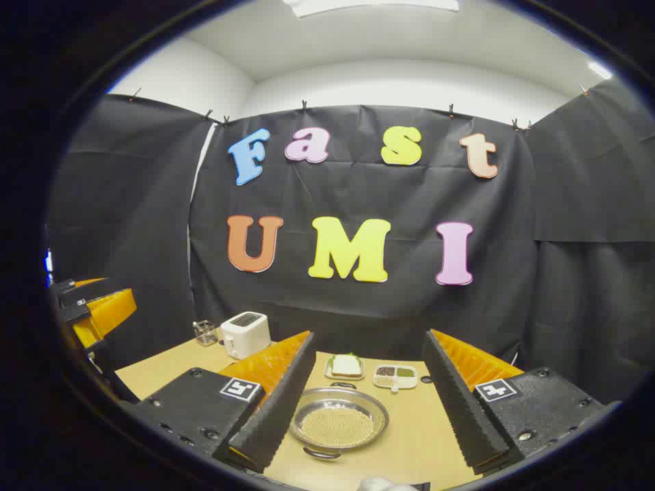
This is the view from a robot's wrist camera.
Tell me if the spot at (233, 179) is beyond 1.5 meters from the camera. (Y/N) N
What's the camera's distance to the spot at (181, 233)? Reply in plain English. It's about 0.967 meters away.
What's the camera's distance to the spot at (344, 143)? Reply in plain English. Depth: 1.051 meters.
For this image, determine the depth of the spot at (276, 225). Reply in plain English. It's 1.072 meters away.
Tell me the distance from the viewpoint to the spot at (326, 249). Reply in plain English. That's 1.021 meters.
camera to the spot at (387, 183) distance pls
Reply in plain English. Somewhere near 0.975 meters.
